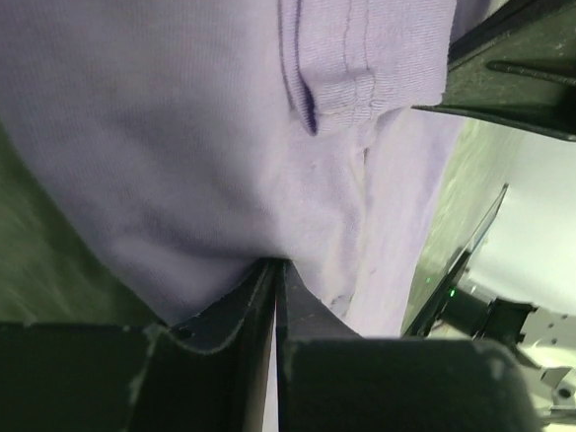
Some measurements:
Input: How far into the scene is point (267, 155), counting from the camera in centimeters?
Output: Approx. 10.7 centimetres
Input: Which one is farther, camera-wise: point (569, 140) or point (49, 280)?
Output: Point (569, 140)
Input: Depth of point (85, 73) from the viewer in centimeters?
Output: Approx. 6.9 centimetres
